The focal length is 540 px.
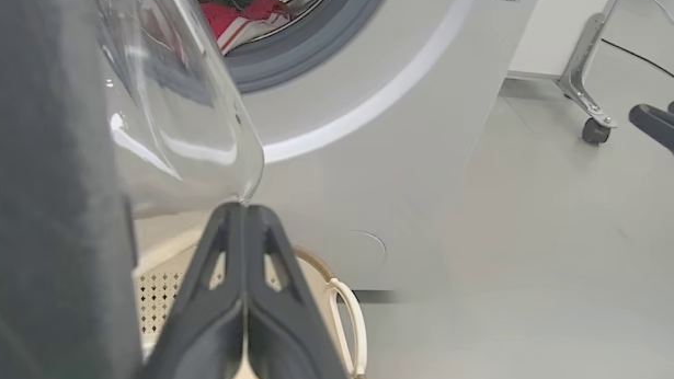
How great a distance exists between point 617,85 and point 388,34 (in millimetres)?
1275

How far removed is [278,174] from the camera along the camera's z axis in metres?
0.56

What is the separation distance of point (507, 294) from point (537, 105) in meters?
0.68

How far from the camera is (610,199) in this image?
109.9 cm

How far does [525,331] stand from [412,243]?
0.23 m

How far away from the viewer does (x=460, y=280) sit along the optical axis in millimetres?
826

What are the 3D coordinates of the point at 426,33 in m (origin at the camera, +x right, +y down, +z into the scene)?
(0.082, -0.144, 0.510)

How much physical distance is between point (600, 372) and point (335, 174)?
0.46 meters

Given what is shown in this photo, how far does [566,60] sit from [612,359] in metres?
0.77

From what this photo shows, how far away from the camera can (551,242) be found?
952 millimetres

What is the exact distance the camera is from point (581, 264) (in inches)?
36.37

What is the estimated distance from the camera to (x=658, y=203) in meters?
1.13

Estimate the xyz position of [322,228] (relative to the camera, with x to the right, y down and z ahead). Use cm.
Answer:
(-1.8, 4.8, 62.9)

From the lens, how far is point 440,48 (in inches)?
20.06

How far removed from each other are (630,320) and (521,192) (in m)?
0.29

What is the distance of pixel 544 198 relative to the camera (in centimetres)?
104.8

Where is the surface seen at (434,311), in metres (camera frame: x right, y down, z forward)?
(0.130, 0.170, 0.766)

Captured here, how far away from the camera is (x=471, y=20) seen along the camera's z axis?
1.616ft
